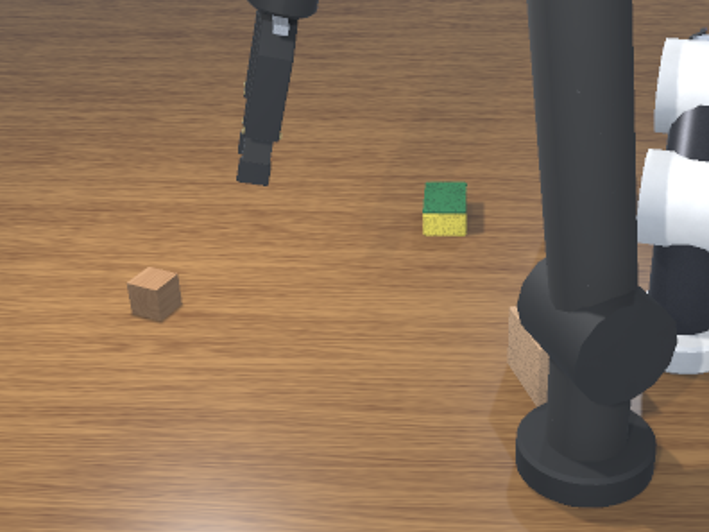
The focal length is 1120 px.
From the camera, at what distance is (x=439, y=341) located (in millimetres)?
1243

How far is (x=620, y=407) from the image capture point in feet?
3.194

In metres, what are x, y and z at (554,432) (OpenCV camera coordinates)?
(0.182, 0.152, 1.006)

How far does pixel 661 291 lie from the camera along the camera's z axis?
1159mm

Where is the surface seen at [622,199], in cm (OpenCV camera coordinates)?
(21.0, -5.2, 86.6)

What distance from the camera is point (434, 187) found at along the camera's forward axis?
4.914ft

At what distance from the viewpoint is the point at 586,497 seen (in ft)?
3.222

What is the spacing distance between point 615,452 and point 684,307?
227 mm

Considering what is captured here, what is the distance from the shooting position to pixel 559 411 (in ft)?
3.243

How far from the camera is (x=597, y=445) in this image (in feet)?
3.237

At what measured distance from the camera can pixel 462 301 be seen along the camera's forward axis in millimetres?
1313

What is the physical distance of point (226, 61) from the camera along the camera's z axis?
207.1cm

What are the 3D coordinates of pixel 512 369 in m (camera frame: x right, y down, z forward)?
(0.170, 0.111, 1.184)
